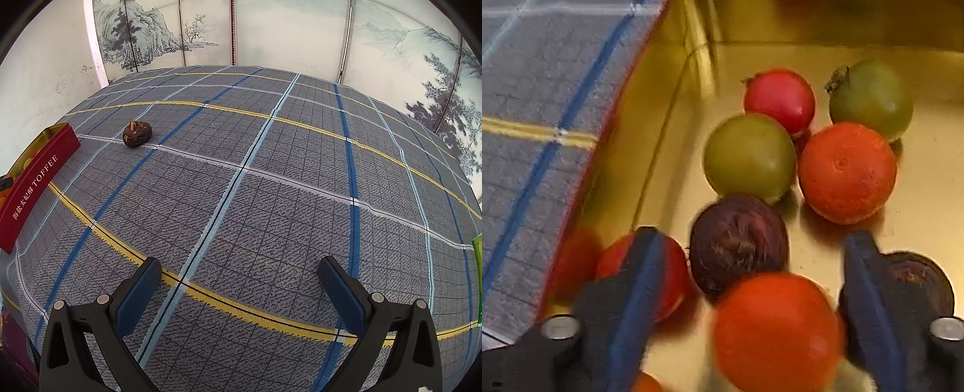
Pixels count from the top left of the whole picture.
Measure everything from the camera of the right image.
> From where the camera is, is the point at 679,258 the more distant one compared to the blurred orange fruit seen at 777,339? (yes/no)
Yes
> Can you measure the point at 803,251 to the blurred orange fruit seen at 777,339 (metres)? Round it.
0.06 metres
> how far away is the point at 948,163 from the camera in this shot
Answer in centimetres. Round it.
19 centimetres
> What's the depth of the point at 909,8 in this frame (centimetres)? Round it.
20 centimetres
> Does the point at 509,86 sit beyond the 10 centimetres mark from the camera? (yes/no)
Yes
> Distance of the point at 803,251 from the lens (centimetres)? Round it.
18 centimetres
